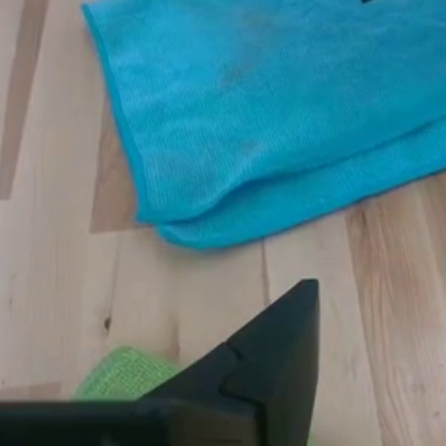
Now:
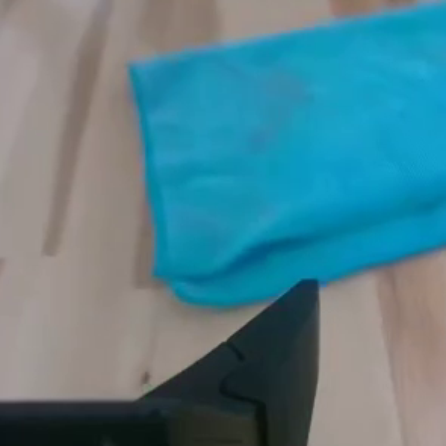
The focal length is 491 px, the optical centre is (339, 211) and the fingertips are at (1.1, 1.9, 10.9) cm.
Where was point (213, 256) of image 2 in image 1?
[197, 199]
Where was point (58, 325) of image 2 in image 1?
[13, 271]
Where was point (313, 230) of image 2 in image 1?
[293, 167]
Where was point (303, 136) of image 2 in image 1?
[276, 71]
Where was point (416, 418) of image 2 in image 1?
[386, 359]
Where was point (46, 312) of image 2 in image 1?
[0, 257]
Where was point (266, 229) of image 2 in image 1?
[249, 168]
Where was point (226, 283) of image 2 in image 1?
[208, 225]
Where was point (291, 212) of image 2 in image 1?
[272, 149]
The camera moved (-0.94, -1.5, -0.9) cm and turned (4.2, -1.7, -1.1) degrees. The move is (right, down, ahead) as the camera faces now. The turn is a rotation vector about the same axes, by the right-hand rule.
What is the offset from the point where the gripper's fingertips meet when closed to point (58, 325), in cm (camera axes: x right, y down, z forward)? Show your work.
Same point in image 1: (13, 271)
Lens distortion: small
With the camera's turn undone = (13, 271) rotated by (-4.2, 1.7, 1.1) degrees = (29, 300)
Parallax in x = 29 - 58 = -29 px
Pixels from centre = 29 - 339 = -310 px
Depth = (focal length · move right - pixels from centre · move ahead) / parallax = (491 · (-0.94) - (-310) · (-0.9)) / (-29) = (-461.54 - 279) / (-29) = -740.54 / (-29) = 25.5 cm
Right of the camera ≈ -14.7 cm
Down from the camera ≈ 6.0 cm
Offset = (right, down, depth) - fingertips = (-14.7, 6.0, 25.5) - (1.1, 1.9, 10.9) = (-15.8, 4.1, 14.6) cm
Would the fingertips close on that exact spot? no
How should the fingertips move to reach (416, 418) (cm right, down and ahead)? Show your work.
Same point in image 1: (386, 359)
Lens distortion: small
With the camera's turn undone = (386, 359) rotated by (-4.2, 1.7, 1.1) degrees = (399, 401)
Parallax in x = 399 - 416 = -17 px
Pixels from centre = 399 - 339 = 60 px
Depth = (focal length · move right - pixels from centre · move ahead) / parallax = (491 · (-0.94) - 60 · (-0.9)) / (-17) = (-461.54 - (-54)) / (-17) = -407.54 / (-17) = 24.0 cm
Right of the camera = (x - centre x) · depth / focal length = (416 - 339) · 24.0 / 491 = 3.8 cm
Down from the camera = (y - centre y) · depth / focal length = (418 - 211) · 24.0 / 491 = 10.1 cm
Offset = (right, down, depth) - fingertips = (3.8, 10.1, 24.0) - (1.1, 1.9, 10.9) = (2.7, 8.2, 13.1) cm
Would the fingertips close on that exact spot? no
